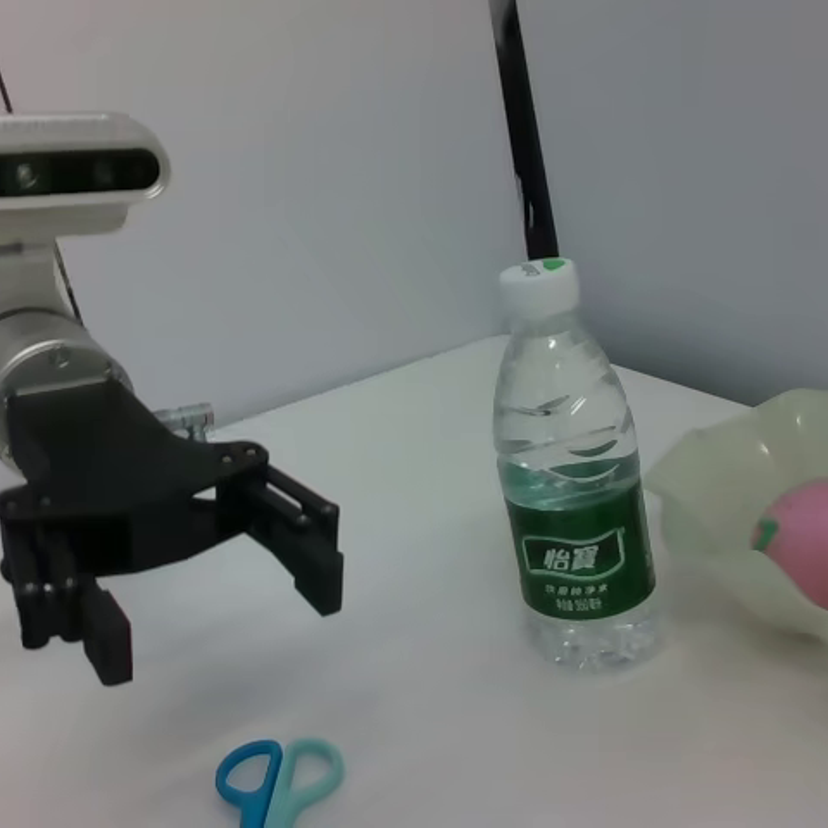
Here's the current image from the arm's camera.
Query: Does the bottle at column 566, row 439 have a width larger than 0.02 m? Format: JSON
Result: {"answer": true}
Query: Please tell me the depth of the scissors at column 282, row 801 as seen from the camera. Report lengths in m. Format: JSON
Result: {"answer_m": 0.417}
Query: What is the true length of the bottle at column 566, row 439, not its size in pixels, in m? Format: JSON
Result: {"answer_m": 0.179}
